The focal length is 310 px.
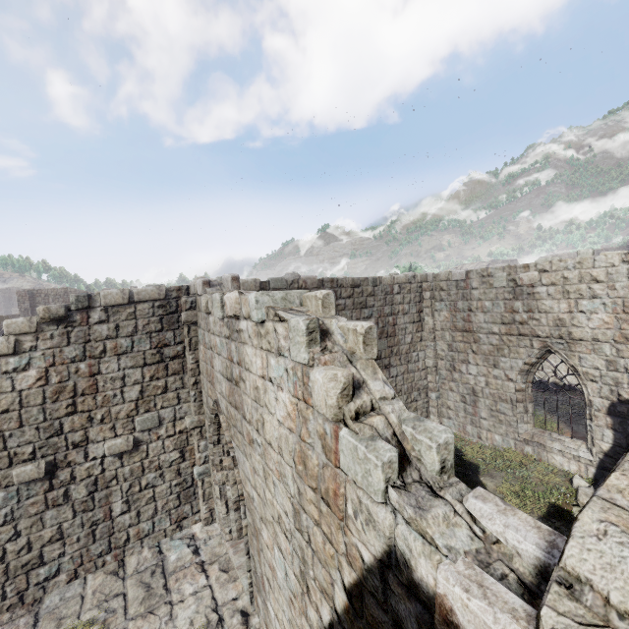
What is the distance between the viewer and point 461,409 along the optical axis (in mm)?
12758

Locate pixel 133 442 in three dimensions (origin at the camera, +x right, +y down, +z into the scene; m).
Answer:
(-4.70, 3.32, 8.15)

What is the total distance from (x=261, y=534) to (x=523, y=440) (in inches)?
386

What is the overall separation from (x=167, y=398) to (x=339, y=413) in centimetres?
736

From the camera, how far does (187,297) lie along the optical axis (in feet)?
27.1

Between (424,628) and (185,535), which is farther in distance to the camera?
(185,535)

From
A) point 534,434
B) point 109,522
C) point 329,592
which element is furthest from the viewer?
point 534,434

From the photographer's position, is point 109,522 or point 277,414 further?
point 109,522

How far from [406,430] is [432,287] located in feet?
38.3

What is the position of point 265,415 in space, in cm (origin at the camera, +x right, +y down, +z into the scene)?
(-66, 137, 428)

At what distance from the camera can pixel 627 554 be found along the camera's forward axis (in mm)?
1025

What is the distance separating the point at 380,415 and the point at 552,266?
9.71 metres

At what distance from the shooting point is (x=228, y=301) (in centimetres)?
509

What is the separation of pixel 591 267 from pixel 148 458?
515 inches

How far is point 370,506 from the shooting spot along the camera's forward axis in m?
2.40

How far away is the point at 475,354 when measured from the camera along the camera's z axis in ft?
39.3

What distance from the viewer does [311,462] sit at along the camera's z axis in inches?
126

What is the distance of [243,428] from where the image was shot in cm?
534

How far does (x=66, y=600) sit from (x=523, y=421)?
1366cm

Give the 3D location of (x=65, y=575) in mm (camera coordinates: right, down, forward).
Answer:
(-5988, 6271, 7559)

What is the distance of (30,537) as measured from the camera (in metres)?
7.22

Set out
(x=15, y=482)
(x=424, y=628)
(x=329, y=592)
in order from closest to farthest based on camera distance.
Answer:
1. (x=424, y=628)
2. (x=329, y=592)
3. (x=15, y=482)

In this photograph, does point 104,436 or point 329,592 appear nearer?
point 329,592
